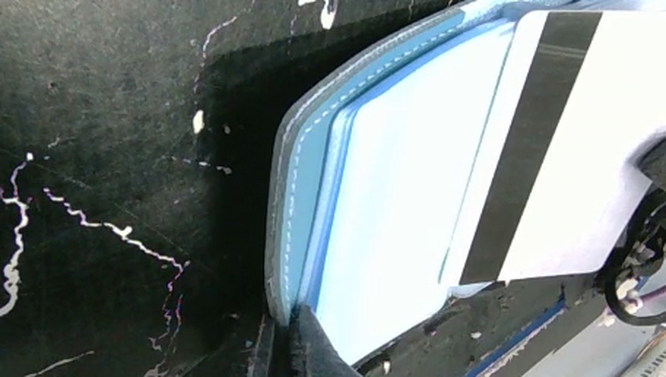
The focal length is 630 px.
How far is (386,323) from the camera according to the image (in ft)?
0.57

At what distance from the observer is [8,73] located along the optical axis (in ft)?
0.26

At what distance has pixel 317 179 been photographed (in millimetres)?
117

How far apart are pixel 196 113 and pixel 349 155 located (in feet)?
0.10

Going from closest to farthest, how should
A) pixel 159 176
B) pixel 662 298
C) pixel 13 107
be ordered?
1. pixel 13 107
2. pixel 159 176
3. pixel 662 298

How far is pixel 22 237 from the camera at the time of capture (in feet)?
0.30

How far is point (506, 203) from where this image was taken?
0.17 metres

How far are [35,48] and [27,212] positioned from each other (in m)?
0.03

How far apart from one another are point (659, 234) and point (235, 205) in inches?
13.47

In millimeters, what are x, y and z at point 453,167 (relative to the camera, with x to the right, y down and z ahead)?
(28, -5, 149)

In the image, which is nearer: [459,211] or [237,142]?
[237,142]

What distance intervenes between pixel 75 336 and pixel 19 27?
0.190 ft

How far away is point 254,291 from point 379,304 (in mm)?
36

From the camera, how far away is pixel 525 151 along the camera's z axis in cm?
15.9

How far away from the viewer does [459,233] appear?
0.561 ft

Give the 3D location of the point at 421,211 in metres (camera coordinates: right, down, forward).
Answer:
(0.020, 0.006, 0.151)

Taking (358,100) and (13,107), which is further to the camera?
(358,100)

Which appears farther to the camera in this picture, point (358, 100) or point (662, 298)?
point (662, 298)

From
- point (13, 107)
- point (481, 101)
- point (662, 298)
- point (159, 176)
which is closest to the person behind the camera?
point (13, 107)

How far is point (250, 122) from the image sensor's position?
0.11m

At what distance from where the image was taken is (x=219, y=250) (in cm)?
12.6

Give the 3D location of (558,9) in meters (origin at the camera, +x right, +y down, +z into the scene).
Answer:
(0.047, -0.037, 0.137)

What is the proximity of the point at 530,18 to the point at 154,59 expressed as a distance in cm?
7.9
